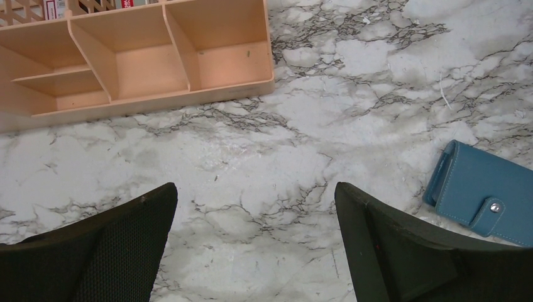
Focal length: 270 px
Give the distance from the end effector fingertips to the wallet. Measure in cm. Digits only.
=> 24.6
